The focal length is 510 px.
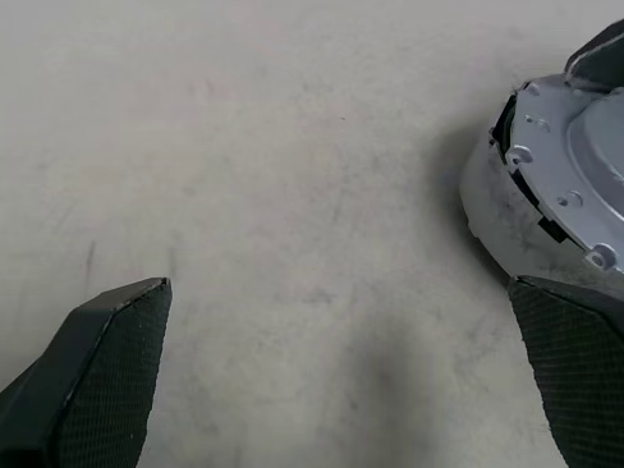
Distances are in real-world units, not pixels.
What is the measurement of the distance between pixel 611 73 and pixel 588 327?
12.4cm

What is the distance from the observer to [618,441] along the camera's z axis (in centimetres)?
7.0

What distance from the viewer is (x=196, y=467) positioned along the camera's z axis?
0.365 ft

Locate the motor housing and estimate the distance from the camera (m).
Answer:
(513,215), 0.142 m

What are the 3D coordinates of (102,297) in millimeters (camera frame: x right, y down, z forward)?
(-36, 11, 86)

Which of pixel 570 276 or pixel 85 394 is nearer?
pixel 85 394

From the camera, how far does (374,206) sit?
171 millimetres

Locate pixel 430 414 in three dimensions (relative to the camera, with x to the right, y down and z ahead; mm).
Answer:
(30, 47, 132)

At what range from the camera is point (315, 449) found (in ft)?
0.391

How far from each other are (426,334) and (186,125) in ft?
0.352

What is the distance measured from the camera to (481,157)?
6.14 inches

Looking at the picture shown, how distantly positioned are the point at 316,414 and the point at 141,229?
2.86 inches

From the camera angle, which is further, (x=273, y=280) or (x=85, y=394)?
(x=273, y=280)

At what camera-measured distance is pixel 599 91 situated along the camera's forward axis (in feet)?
0.558

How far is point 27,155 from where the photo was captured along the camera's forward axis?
15.6 cm

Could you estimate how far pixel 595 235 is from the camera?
13.1 cm

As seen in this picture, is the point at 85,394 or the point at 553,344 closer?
the point at 85,394
